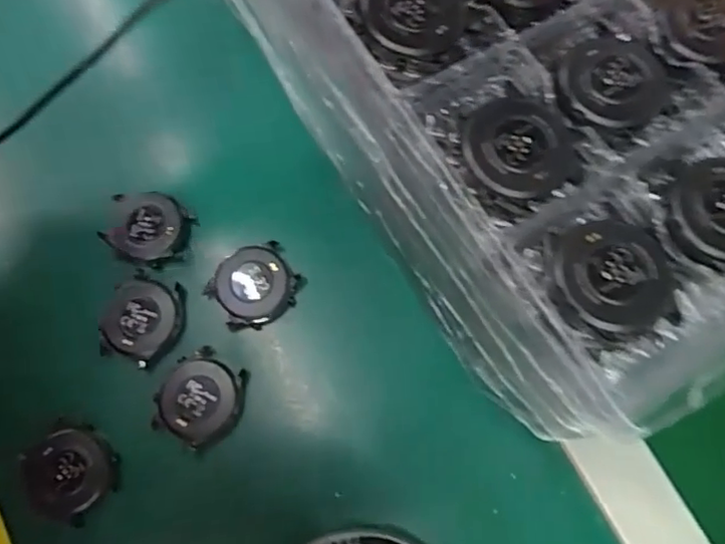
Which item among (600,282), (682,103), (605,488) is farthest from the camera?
(605,488)

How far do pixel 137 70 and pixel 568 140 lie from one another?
444 millimetres

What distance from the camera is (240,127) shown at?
59.9 centimetres

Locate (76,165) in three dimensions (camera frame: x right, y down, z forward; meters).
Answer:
(-0.265, -0.099, 0.580)

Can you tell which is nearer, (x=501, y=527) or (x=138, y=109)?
(x=501, y=527)

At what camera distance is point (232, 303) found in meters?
0.357

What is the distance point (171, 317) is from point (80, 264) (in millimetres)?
102

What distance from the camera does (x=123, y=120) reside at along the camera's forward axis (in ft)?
1.908

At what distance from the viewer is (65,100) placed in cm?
56.4

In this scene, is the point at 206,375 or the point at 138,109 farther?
the point at 138,109

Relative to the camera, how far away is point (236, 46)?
1.828 feet

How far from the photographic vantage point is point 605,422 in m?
0.226

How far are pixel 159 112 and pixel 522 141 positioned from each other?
43.2cm

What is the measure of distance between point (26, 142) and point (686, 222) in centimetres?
54.4

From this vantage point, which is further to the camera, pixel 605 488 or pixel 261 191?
pixel 261 191

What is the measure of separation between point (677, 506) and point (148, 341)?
0.303 meters

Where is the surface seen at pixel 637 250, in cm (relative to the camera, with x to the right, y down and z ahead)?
(10.2, -0.8, 23.3)

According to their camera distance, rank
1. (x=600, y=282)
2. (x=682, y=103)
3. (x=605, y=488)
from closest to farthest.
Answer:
(x=600, y=282)
(x=682, y=103)
(x=605, y=488)

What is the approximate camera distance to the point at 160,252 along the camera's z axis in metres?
0.371

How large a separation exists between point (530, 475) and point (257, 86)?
40.6cm

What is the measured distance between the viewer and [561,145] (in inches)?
9.82

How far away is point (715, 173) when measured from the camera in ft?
0.810

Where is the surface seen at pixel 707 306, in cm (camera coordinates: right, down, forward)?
(13.0, 1.3, 23.6)
